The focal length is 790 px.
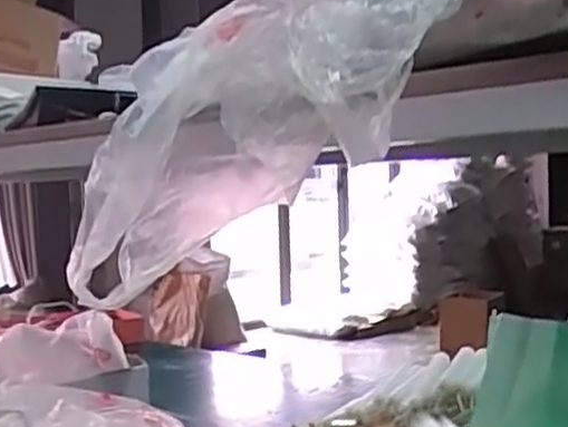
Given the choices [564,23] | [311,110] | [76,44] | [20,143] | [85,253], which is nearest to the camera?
[564,23]

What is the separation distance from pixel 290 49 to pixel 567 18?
0.511ft

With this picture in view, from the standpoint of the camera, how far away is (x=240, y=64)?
58.3 centimetres

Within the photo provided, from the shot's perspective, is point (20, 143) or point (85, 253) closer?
point (85, 253)

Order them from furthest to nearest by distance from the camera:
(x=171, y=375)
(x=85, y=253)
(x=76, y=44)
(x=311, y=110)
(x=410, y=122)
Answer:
(x=171, y=375), (x=76, y=44), (x=85, y=253), (x=311, y=110), (x=410, y=122)

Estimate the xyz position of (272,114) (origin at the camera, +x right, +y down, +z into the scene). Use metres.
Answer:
(-0.008, -0.071, 0.571)

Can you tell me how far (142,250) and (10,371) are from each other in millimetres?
484

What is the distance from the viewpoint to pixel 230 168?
2.169 feet

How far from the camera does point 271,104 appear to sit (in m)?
0.568

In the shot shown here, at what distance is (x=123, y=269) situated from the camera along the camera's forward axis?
65.5 cm

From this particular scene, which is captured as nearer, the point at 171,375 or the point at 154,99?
the point at 154,99

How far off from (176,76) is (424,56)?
0.738 feet

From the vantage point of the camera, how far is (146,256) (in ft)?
2.192

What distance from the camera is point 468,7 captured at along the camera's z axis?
1.515 feet

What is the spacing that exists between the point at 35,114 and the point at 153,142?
0.905 ft

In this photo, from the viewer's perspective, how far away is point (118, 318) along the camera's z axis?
189.1 centimetres

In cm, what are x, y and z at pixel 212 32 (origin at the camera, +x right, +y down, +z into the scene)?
(-5.3, -13.4, 58.9)

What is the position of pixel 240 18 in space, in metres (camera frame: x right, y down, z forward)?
(-0.031, -0.136, 0.556)

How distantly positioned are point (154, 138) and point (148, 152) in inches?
0.52

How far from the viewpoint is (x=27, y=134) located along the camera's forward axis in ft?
2.930

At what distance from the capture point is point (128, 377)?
1090 millimetres

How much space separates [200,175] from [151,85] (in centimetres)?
8.8

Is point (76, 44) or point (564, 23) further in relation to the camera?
point (76, 44)
